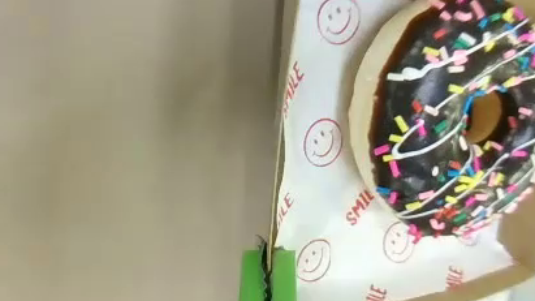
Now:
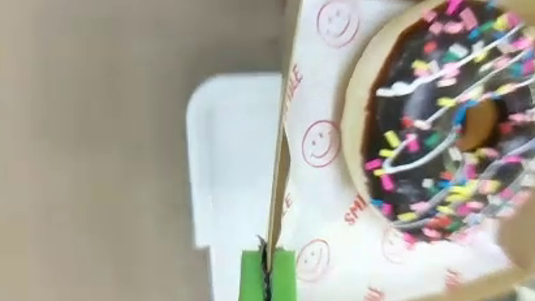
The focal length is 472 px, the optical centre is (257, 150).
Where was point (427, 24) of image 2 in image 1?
moved
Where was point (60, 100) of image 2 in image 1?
out of view
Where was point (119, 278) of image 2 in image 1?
[140, 173]
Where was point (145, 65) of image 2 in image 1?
out of view
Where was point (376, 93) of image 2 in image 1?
moved
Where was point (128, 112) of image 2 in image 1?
out of view
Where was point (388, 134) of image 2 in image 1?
moved
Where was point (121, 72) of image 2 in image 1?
out of view
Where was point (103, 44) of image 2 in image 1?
out of view
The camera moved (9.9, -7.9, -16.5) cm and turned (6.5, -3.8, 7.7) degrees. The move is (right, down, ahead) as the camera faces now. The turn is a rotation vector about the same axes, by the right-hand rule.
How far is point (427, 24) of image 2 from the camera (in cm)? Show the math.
Same point in image 1: it moved, so can't triangulate
Depth ≈ 16.4 cm
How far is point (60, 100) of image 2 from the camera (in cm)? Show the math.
Same point in image 1: out of view, so can't triangulate
Depth ≈ 47.0 cm
